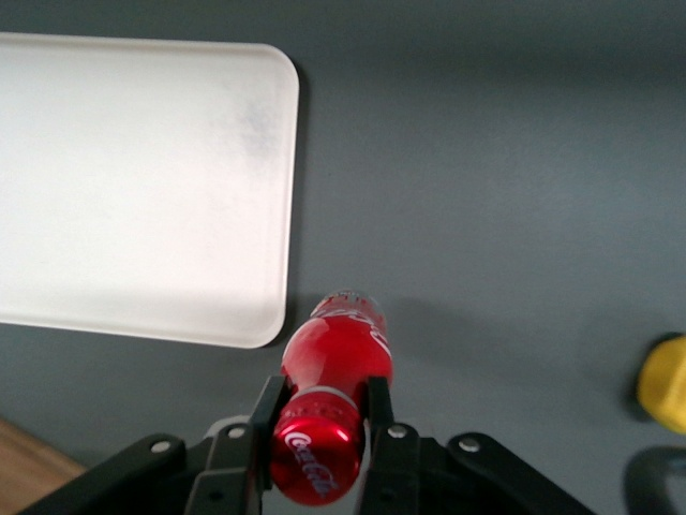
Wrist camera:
Prompt: Say the depth of the red cap at (x=313, y=451). In m, please. Leave out the unit.
Response: 0.112

Prompt: In this picture, how far from the camera is point (x=561, y=196), in m? Leave out the unit.
Response: 0.358

Prompt: Would you say the bottle at (x=339, y=350) lies more than 0.31 meters from where the camera is? Yes or no?
Response: no

Prompt: Point (x=412, y=233) closer than point (x=229, y=455)? Yes or no?
Response: no

Prompt: Work out how far point (x=592, y=349) is from the camera's viewpoint. In m, please. Leave out the unit.
Response: 0.367

Prompt: Given 0.2 meters, is point (x=533, y=414) nearer the camera than that? Yes or no?
Response: no

Prompt: How far does the camera sit from point (x=565, y=231), in m? Leave out the unit.
Response: 0.360

Prompt: For the log: distance between the bottle at (x=339, y=350) and the red cap at (x=313, y=451), in m? Leave out the unit.
Response: 0.051

